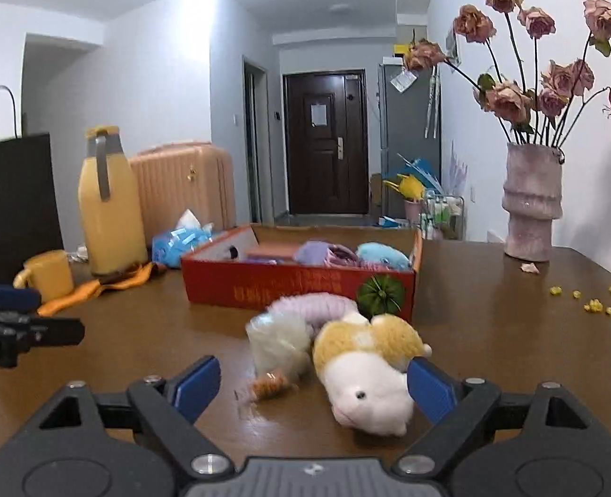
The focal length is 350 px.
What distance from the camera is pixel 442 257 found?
2.152 feet

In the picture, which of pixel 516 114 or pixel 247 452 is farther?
pixel 516 114

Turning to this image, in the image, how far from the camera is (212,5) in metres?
2.615

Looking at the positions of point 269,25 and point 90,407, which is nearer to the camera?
point 90,407

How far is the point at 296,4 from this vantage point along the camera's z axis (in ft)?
10.723

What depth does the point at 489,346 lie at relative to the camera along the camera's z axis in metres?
0.343

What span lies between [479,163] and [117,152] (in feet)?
5.701

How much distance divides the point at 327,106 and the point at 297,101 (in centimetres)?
42.8

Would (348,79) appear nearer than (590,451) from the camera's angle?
No

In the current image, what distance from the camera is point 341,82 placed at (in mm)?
4547

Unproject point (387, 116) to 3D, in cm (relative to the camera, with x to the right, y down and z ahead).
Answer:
(73.3, -120.6, 298.3)

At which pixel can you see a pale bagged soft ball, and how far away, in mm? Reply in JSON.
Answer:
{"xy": [279, 344], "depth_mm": 311}

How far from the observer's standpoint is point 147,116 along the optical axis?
9.615 ft

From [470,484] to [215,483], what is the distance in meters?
0.042

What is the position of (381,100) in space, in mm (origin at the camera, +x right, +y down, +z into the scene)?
(679, -1358, 2962)

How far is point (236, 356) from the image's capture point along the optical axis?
362 millimetres

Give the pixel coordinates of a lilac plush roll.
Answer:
(310, 309)

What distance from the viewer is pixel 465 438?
0.059 meters

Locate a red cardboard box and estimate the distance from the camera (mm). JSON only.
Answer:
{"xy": [296, 287], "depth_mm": 436}

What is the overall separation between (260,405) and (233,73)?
3.612 metres
